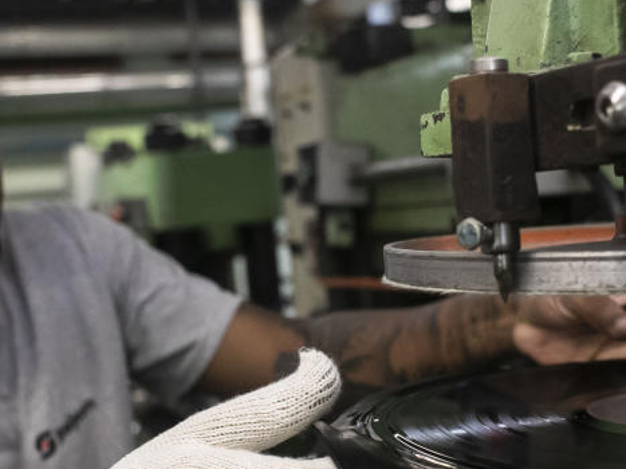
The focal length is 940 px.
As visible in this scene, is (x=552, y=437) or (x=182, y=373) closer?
(x=552, y=437)

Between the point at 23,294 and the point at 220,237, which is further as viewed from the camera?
the point at 220,237

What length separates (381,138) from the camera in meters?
2.30

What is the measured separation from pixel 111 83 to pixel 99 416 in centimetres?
398

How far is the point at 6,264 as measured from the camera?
4.97ft

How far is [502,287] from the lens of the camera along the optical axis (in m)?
0.60

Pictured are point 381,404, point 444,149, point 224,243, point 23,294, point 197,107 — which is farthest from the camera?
point 197,107

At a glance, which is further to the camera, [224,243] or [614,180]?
[224,243]

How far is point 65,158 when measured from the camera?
6097mm

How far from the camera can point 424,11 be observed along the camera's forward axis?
4.40 m

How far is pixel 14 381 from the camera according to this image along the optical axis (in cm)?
138

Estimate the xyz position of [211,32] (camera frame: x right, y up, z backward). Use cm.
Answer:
(-54, 108, -513)

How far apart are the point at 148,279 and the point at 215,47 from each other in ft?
12.2

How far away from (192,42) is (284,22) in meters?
0.80

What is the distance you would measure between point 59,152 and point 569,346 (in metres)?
5.28

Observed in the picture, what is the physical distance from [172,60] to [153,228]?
3.09 metres

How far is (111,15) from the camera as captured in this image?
5.05 metres

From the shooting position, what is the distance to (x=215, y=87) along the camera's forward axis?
18.4 feet

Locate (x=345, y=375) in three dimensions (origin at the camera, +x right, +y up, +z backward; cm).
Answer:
(5, -21, -139)

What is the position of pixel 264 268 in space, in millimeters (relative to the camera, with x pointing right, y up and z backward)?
(-158, -114, -3125)

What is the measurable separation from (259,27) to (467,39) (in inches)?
107

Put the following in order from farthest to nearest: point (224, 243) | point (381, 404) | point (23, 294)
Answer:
1. point (224, 243)
2. point (23, 294)
3. point (381, 404)

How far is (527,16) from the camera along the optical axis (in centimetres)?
72
